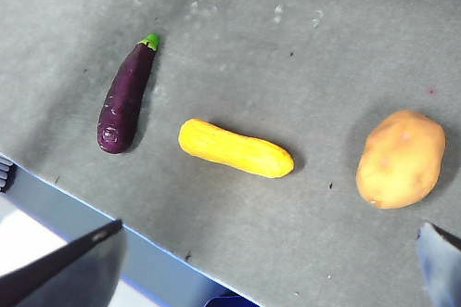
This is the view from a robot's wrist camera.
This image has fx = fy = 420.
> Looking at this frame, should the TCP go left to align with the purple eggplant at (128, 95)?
yep
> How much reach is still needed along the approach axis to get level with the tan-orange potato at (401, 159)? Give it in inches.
about 7.4 in
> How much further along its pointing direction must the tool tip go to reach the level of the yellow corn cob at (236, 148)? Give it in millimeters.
about 269 mm
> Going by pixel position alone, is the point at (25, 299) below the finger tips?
yep
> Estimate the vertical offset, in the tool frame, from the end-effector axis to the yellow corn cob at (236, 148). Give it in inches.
down by 3.0 in
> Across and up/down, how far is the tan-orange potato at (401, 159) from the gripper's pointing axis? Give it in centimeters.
right by 10.1 cm / down by 5.4 cm
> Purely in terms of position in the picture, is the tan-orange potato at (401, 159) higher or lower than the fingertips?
higher
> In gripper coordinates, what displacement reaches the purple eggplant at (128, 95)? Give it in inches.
left by 6.7 in / down by 1.8 in / forward by 14.5 in
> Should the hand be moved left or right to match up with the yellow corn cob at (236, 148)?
left
